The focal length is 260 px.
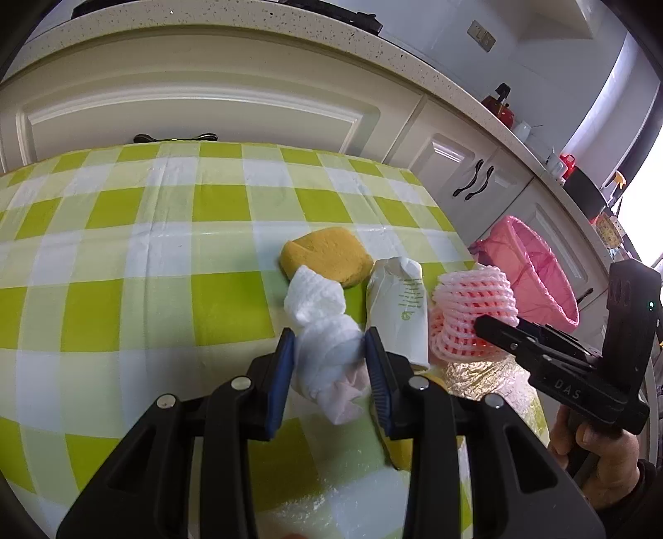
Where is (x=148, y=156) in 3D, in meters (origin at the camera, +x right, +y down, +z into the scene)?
(-0.220, -0.140, 0.227)

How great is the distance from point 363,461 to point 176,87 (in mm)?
436

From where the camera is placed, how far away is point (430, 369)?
20.4 cm

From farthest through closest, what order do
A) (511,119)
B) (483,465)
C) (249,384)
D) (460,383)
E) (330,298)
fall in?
(511,119)
(460,383)
(330,298)
(249,384)
(483,465)

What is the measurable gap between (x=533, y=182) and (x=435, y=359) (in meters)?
0.813

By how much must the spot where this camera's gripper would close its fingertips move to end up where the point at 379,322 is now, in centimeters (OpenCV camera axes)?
(3.7, 0.2, 5.3)

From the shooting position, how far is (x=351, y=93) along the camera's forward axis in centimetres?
31.1

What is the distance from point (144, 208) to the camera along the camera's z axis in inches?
7.43

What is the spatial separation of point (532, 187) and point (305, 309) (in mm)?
912

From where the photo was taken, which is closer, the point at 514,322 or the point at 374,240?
the point at 514,322

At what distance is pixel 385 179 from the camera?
38.9 centimetres

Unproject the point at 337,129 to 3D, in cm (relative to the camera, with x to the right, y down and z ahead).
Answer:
(1.1, -22.9, 36.2)

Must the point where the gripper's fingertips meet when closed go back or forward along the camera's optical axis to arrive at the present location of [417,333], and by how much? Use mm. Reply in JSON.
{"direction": "forward", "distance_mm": 39}

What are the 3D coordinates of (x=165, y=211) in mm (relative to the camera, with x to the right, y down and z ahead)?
(-152, -57, 197)

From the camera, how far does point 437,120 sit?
1.271 feet

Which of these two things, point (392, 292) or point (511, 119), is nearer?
point (392, 292)

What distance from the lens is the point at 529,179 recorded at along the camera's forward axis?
61.9 centimetres

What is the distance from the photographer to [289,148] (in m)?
0.338

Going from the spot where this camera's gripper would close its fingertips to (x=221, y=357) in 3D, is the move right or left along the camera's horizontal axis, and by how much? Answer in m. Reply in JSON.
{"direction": "left", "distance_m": 0.071}

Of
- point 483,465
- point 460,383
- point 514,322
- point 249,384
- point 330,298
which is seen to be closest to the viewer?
point 483,465

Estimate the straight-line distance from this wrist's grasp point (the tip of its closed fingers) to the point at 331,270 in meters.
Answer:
0.069

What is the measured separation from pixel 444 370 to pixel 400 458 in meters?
0.105

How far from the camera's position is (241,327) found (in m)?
0.167

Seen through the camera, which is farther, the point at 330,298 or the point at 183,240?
the point at 183,240

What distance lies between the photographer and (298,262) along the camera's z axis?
0.601ft

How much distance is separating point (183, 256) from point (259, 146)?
0.213m

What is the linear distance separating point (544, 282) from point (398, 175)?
1.272 feet
